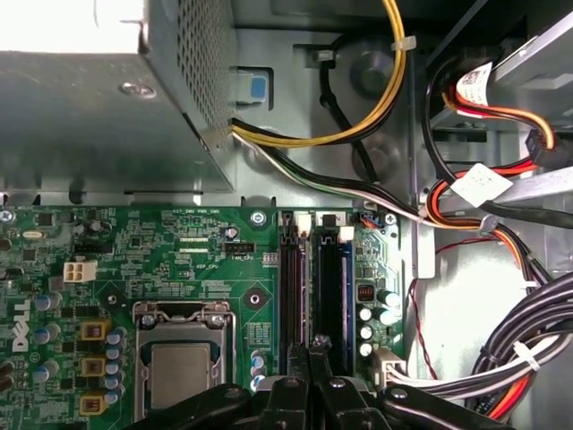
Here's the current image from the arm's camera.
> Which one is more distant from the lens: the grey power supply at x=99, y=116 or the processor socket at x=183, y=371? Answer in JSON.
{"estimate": "processor socket"}
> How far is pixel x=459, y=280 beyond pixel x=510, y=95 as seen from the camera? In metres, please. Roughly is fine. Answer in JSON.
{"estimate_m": 0.06}
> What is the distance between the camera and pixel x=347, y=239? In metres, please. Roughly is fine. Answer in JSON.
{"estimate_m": 0.18}
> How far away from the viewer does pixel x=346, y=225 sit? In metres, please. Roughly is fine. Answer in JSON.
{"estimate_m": 0.19}
